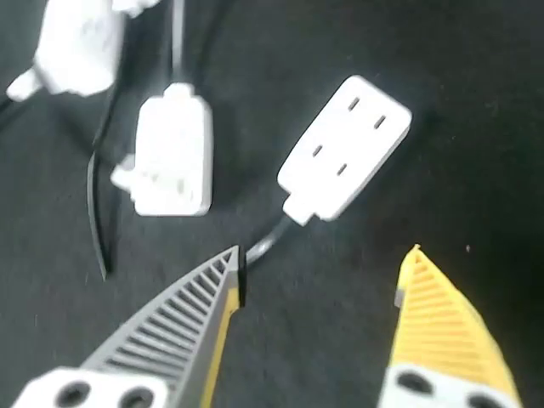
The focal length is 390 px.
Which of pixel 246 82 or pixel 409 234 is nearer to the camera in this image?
pixel 409 234

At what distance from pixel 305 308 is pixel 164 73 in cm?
13.1

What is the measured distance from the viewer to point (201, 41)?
0.187m

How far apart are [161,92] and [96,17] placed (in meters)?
0.044

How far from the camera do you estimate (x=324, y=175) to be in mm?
148

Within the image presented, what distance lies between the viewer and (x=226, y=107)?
182 millimetres

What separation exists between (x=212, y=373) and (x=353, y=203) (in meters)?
0.095

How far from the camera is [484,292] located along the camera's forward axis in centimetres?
14.7

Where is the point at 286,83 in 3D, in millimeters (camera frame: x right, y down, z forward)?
(10, -52, 173)

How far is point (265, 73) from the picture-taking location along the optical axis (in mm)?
176

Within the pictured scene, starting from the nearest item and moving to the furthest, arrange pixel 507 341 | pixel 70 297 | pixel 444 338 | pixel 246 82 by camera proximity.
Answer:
pixel 444 338 < pixel 507 341 < pixel 246 82 < pixel 70 297

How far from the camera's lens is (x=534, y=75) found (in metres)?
0.144

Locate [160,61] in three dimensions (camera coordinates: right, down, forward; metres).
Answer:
(-0.051, -0.068, 0.193)

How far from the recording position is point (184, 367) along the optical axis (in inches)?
3.13

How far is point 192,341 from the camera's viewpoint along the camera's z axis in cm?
8.7

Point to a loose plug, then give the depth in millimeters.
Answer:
(124, 176), 133 millimeters

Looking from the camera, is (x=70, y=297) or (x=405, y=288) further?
(x=70, y=297)

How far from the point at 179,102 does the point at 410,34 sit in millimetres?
101
